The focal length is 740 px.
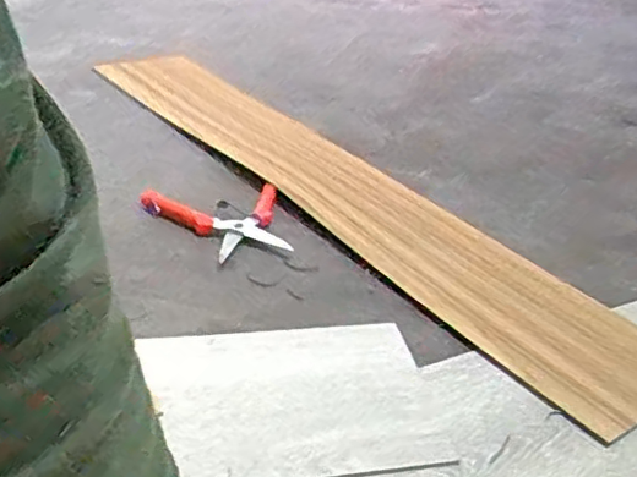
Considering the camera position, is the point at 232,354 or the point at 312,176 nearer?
the point at 232,354

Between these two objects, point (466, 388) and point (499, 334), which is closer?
point (466, 388)

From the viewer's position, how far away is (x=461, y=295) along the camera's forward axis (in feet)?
2.121

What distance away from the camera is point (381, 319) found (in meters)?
0.610

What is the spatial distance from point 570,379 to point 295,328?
0.713 ft

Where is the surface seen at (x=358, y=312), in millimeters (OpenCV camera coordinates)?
(33, 62, 618)

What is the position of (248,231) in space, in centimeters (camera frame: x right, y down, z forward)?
(-6.7, -0.6, 69.8)

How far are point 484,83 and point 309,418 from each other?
2.490 feet

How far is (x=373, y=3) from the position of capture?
64.64 inches

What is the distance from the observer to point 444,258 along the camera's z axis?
69.9 cm

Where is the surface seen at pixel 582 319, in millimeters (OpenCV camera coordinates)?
(226, 70, 626)

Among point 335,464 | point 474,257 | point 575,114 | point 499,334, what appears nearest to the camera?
point 335,464

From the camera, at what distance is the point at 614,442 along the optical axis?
0.510 metres

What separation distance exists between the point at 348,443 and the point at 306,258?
0.222 meters

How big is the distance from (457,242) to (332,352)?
0.212 metres

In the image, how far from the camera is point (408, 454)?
0.487 meters

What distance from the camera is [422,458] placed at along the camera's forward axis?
486 millimetres

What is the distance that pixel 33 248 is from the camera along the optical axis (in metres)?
0.207

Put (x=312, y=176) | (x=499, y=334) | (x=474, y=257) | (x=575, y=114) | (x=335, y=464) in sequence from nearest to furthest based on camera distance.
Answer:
(x=335, y=464)
(x=499, y=334)
(x=474, y=257)
(x=312, y=176)
(x=575, y=114)

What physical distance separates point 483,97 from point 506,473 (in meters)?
0.736

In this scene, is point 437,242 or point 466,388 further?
point 437,242

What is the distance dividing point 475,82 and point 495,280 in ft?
1.784

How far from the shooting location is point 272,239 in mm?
693
